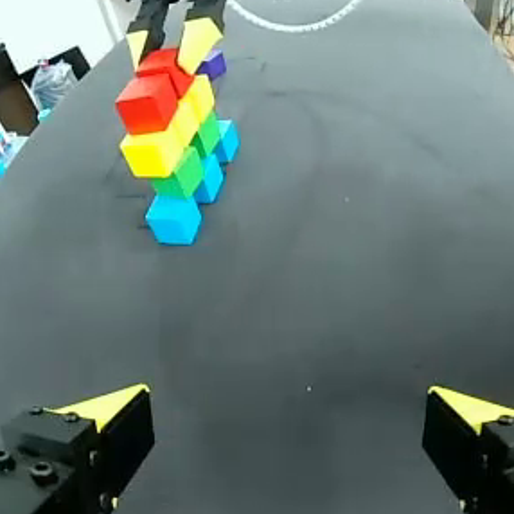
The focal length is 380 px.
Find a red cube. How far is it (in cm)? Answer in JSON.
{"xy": [148, 103], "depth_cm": 21.8}
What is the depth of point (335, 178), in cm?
31.6
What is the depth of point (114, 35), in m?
2.498
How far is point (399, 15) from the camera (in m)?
0.540
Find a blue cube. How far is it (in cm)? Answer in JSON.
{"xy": [171, 218], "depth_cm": 27.0}
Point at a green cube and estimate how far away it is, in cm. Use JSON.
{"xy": [184, 182], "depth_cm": 26.8}
